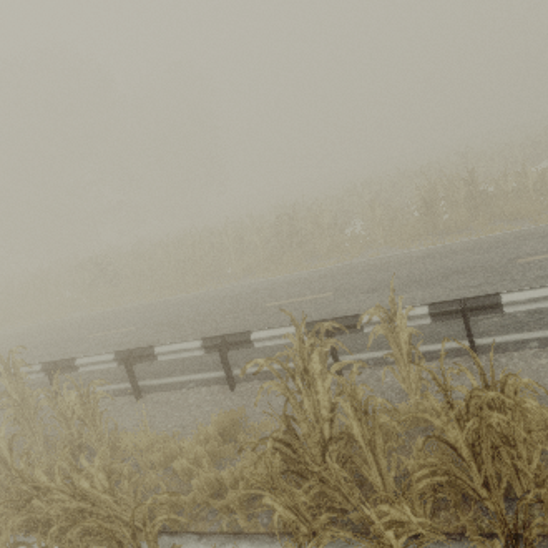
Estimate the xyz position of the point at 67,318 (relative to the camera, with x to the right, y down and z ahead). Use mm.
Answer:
(-7950, 1599, 20499)

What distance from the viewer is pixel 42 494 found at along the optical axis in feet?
19.6

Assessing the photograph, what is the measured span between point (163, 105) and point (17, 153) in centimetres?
1652

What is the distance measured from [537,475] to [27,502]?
5.21 metres

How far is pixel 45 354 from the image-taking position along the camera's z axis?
14993 millimetres

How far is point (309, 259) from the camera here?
63.1 feet

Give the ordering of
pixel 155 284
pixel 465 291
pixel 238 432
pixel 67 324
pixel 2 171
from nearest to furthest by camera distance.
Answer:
pixel 238 432 < pixel 465 291 < pixel 67 324 < pixel 155 284 < pixel 2 171

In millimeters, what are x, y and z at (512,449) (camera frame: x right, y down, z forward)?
(2166, 1572, 5010)

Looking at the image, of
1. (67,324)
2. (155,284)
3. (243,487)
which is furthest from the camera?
(155,284)

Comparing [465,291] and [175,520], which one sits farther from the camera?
[465,291]

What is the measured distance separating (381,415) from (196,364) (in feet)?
20.3

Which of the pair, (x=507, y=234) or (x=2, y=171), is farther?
(x=2, y=171)

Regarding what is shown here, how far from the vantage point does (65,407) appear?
8.59m

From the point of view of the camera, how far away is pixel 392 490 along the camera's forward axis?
5670mm

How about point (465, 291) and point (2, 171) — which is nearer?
point (465, 291)

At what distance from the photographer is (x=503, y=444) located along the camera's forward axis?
4.92 meters

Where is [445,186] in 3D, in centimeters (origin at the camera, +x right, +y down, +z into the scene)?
(583, -304, 1795)

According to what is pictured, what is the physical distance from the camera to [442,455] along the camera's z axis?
5.31 m

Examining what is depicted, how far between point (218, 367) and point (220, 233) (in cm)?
1139
